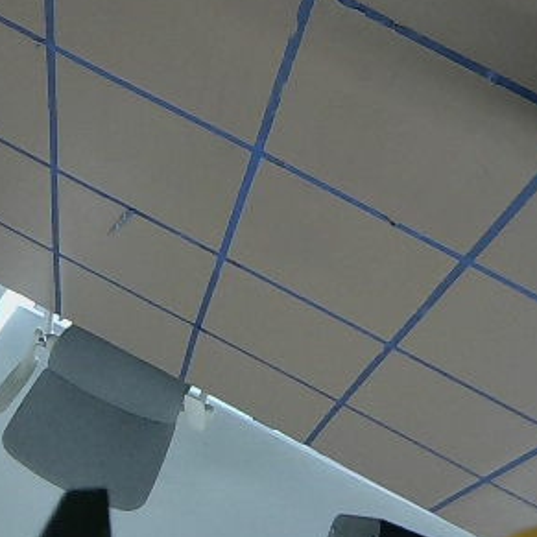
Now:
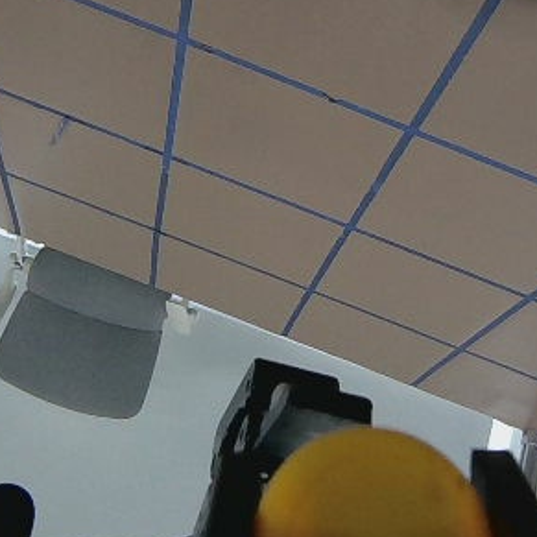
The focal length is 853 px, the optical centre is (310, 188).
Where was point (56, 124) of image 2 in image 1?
[118, 214]
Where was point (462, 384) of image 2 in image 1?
[481, 515]
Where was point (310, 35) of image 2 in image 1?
[382, 163]
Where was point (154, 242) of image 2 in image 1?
[191, 337]
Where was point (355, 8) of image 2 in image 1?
[429, 143]
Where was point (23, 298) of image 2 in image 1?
[42, 375]
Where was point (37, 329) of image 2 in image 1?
[53, 408]
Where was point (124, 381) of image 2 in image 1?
[132, 471]
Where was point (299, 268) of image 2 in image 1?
[333, 380]
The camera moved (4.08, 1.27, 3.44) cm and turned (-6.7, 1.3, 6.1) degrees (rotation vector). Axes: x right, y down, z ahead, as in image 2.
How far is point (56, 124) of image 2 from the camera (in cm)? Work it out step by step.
In image 1: (118, 214)
Lens distortion: small
With the camera's turn undone = (118, 214) rotated by (6.7, -1.3, -6.1) degrees = (96, 136)
Parallax in x = 96 - 56 = 40 px
Pixels from centre = 96 - 310 = -214 px
Depth = (focal length * move right - pixels from centre * move ahead) / parallax = (853 * 4.08 - (-214) * 3.44) / 40 = (3480.24 - (-736.16)) / 40 = 4216.4 / 40 = 105.4 cm
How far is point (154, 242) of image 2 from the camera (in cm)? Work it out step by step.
In image 1: (191, 337)
Lens distortion: small
With the camera's turn undone = (191, 337) rotated by (6.7, -1.3, -6.1) degrees = (184, 249)
Parallax in x = 184 - 154 = 30 px
Pixels from centre = 184 - 310 = -126 px
Depth = (focal length * move right - pixels from centre * move ahead) / parallax = (853 * 4.08 - (-126) * 3.44) / 30 = (3480.24 - (-433.44)) / 30 = 3913.68 / 30 = 130.5 cm
